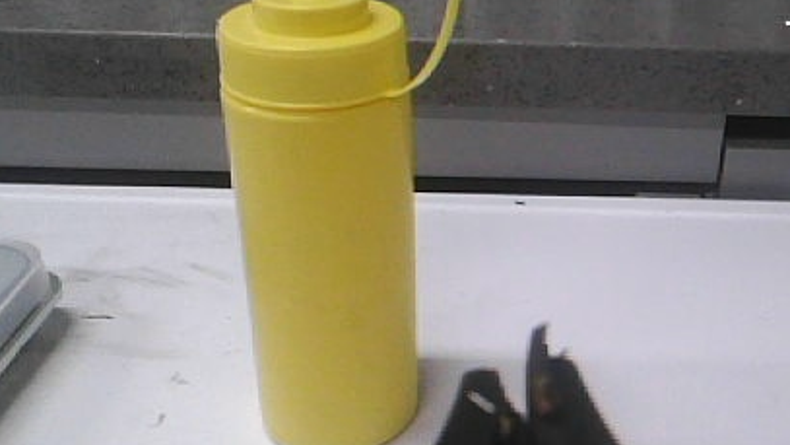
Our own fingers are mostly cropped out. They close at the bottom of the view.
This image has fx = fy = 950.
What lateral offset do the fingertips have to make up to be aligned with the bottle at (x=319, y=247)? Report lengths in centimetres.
Something like 6.6 centimetres to the left.
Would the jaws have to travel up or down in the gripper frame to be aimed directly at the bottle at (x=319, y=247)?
You'd move down.
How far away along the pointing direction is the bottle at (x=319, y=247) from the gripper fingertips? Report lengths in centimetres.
Approx. 19.3 centimetres.
